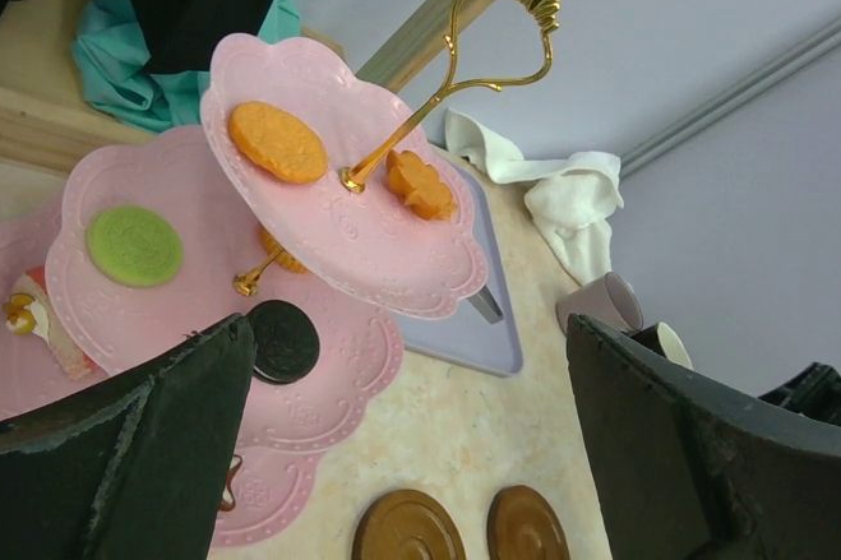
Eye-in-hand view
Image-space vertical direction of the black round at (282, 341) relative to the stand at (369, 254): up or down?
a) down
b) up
a) down
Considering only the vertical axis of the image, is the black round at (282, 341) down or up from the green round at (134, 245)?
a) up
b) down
b) down
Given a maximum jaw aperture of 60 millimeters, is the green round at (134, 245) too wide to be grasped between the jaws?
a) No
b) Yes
a) No
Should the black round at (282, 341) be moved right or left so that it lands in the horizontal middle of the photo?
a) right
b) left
a) right
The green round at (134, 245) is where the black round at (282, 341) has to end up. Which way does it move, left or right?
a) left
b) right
a) left
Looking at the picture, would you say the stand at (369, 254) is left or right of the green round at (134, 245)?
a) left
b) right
b) right
